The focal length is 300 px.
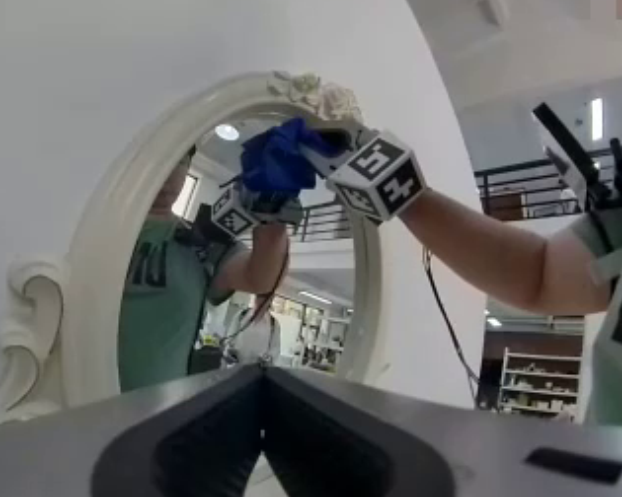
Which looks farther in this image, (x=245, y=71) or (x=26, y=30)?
(x=245, y=71)

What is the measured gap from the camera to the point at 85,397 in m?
0.201

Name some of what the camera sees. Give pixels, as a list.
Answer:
- mirror [232, 288]

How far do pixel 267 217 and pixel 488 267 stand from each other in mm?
317

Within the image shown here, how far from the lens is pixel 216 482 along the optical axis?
78 mm

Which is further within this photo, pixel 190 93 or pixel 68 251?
pixel 190 93

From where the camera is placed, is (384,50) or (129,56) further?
(384,50)

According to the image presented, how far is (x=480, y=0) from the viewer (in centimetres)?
353.2

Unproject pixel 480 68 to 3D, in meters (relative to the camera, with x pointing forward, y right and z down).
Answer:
(4.214, 2.921, -2.888)

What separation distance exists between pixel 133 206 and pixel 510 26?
5.913 meters

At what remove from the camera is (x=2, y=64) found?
0.154 meters

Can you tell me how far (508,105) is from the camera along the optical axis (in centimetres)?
447.6

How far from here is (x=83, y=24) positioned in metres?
0.206

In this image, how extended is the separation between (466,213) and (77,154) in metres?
0.462

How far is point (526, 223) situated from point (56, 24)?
446.4cm

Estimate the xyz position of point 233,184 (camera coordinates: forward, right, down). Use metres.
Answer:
(0.386, -0.103, -0.087)

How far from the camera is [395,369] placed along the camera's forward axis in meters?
0.649

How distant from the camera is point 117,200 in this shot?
22.8cm
